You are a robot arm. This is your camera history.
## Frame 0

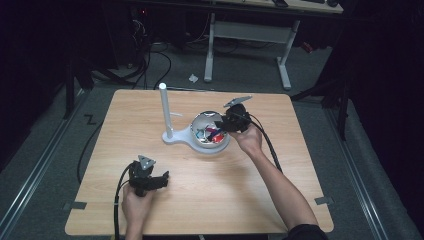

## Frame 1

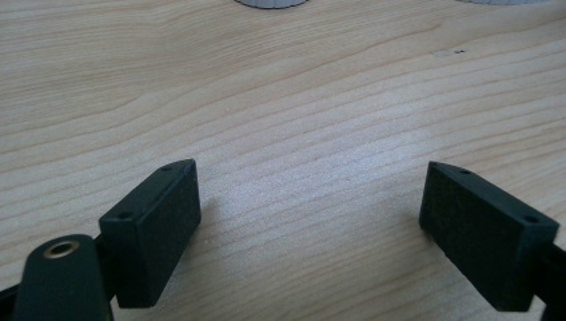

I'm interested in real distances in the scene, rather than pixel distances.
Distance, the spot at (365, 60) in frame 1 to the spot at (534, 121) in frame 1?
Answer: 4.1in
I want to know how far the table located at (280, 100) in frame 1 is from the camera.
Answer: 6.2in
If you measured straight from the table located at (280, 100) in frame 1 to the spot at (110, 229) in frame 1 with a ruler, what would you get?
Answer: 4.3in
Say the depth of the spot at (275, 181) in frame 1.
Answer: 5.6in
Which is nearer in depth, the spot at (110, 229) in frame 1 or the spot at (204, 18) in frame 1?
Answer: the spot at (110, 229) in frame 1
